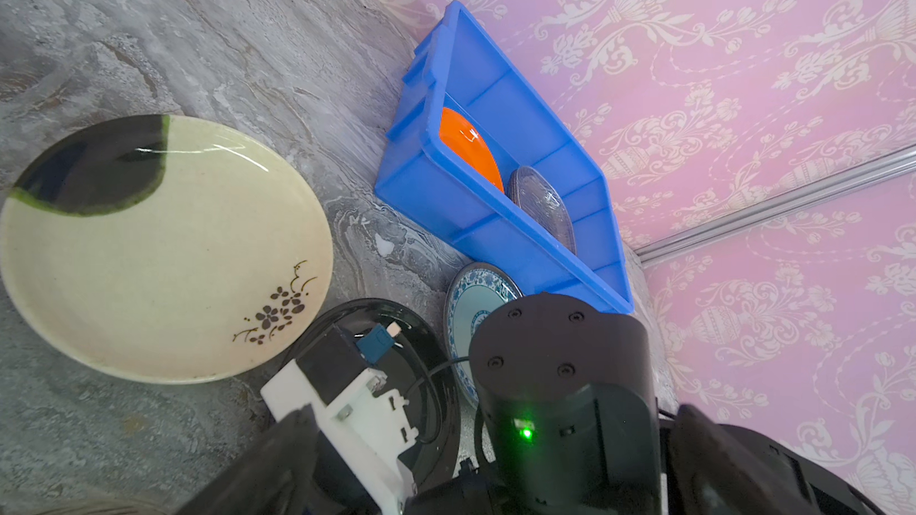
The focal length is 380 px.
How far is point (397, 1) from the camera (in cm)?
52.6
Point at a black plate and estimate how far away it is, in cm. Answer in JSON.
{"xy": [429, 460], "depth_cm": 28.1}
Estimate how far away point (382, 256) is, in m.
0.336
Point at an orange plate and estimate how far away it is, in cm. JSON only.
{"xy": [459, 135], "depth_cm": 45.4}
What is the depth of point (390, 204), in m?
0.362
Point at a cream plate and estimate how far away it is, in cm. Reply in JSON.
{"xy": [165, 253], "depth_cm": 21.1}
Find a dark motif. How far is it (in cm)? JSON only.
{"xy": [272, 319], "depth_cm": 23.9}
